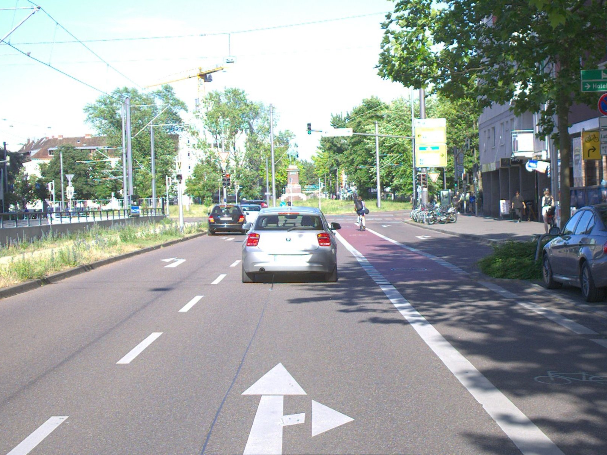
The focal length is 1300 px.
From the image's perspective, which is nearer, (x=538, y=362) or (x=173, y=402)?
(x=173, y=402)

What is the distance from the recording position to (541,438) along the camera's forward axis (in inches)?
331

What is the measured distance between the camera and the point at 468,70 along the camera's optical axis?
2704 cm

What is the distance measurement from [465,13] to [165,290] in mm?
7898

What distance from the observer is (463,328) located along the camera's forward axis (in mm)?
15575

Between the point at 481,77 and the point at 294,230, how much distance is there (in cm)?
533

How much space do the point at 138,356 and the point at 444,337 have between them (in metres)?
3.78

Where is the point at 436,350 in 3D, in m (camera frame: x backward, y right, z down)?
(-13.23, 1.36, 1.25)

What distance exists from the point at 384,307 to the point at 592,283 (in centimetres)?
327

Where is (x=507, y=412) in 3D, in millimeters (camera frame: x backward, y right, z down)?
(-9307, 1463, 1321)

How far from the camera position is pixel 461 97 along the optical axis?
92.9 ft

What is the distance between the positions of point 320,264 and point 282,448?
14.9 metres

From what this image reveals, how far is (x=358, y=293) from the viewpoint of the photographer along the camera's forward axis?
70.1ft

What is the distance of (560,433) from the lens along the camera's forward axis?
337 inches

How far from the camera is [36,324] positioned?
15.8 metres

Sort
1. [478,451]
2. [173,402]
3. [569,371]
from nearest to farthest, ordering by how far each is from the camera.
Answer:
[478,451]
[173,402]
[569,371]

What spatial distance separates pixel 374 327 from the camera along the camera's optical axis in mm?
15725

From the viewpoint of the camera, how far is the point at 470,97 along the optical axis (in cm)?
2839

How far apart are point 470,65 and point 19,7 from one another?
50.7 ft

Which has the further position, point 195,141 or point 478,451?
point 195,141

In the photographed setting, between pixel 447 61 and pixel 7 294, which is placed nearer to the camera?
pixel 7 294

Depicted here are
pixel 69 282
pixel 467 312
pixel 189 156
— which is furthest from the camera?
pixel 189 156

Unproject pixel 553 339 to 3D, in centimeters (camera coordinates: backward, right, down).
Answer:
(-1441, 278, 124)
